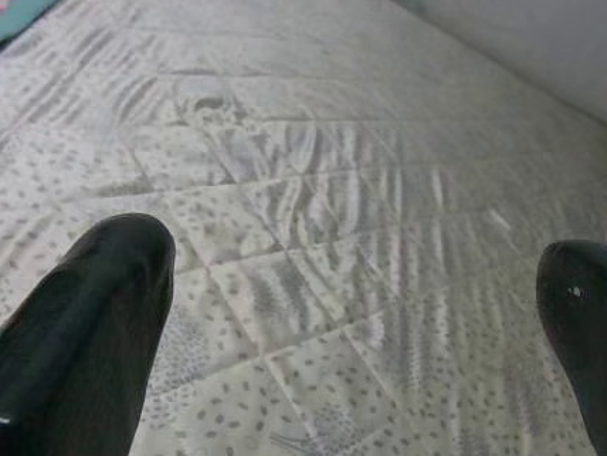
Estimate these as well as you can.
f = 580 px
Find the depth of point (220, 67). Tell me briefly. Roughly 73.4 centimeters from the viewpoint.
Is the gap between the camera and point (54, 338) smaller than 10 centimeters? Yes
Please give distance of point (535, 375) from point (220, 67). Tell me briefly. It comes to 52.4 centimeters.
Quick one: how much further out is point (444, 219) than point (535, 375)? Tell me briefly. My estimate is 12.1 centimeters.
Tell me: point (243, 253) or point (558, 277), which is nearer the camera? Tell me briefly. Looks like point (558, 277).
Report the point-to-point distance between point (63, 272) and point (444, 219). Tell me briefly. My estimate is 69.9 centimeters.
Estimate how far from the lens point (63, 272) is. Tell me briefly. Estimated at 7.9 centimeters.
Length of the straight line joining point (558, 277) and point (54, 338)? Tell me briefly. About 7.5 centimeters apart.
